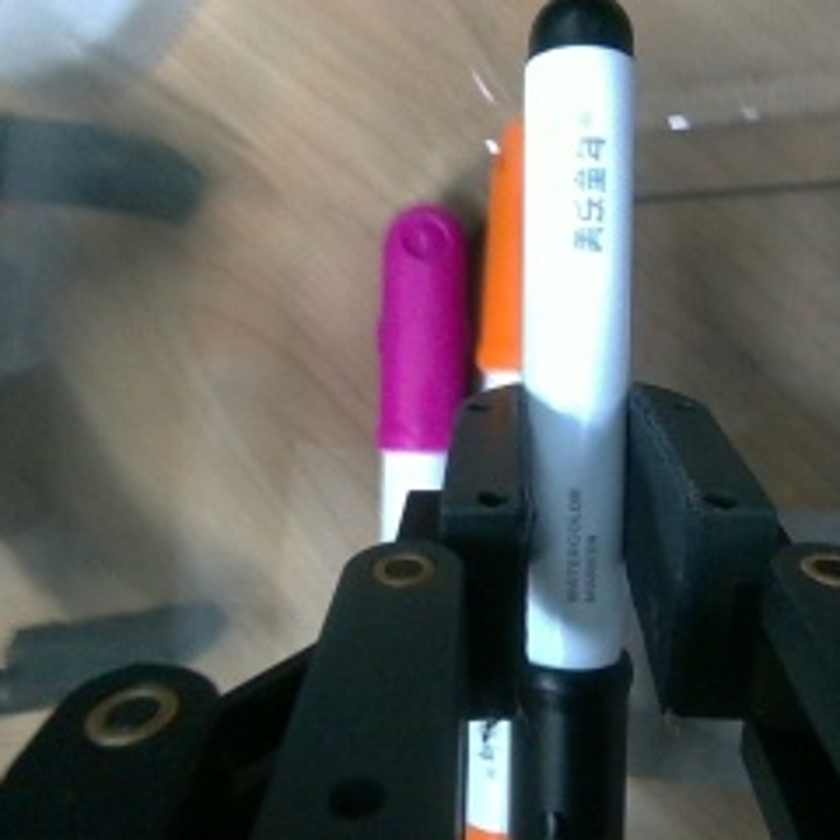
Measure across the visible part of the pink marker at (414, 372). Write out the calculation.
Real span ≈ 1.6 cm
Opposite edges: (383, 372), (467, 372)
Span in the image = 467 - 383 = 84 px
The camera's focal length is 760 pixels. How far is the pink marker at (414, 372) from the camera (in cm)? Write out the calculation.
Distance = focal length · real span / span in the image = 760 · 1.6 / 84 = 14.5 cm
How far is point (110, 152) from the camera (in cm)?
19.1
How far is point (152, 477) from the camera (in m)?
0.185
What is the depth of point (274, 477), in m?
0.174
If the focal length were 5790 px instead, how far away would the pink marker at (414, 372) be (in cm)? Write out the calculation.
Distance = focal length · real span / span in the image = 5790 · 1.6 / 84 = 110.3 cm
